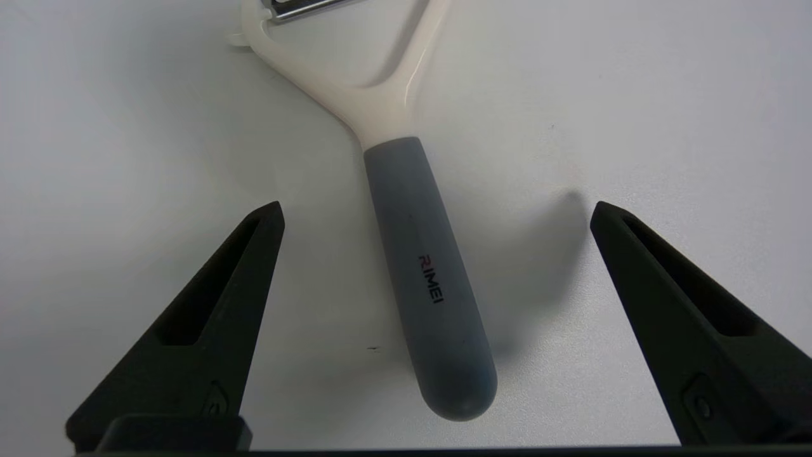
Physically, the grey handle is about 82 millimeters in length.
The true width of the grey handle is 21 millimeters.
